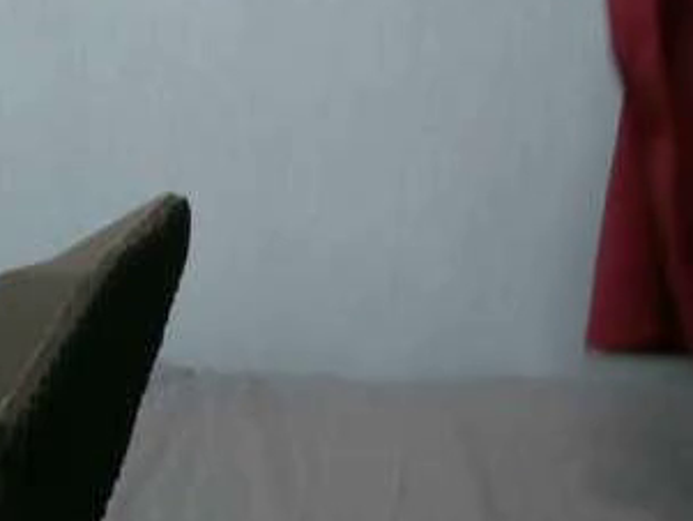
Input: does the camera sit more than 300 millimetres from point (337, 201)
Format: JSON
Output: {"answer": true}
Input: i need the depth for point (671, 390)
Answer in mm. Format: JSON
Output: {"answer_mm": 656}
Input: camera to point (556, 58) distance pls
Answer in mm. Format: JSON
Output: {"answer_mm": 720}
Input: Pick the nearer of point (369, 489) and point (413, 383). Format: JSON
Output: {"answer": "point (369, 489)"}
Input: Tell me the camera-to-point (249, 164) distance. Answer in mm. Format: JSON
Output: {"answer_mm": 789}
